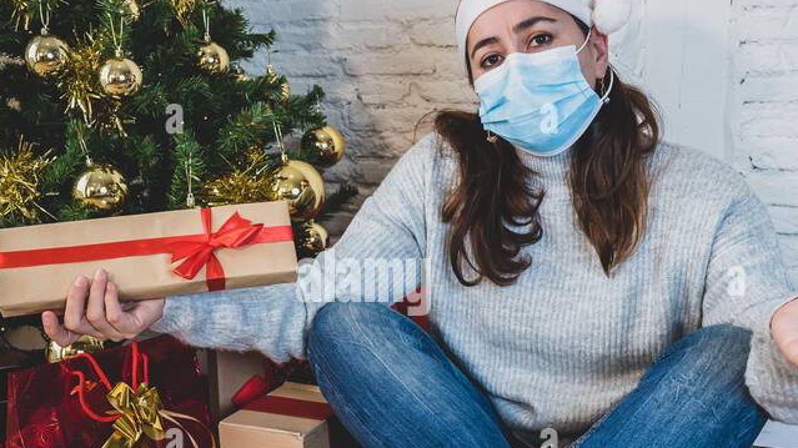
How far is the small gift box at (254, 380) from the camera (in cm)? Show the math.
Edge pixels: (213, 411), (310, 370)
Physical span ≈ 17.8 cm
Span in pixels = √((310 - 213)² + (411 - 370)²) = 105 px
Focal length ≈ 920 px
Distance from the camera = focal length · physical span / span in pixels = 920 · 17.8 / 105 = 156.0 cm
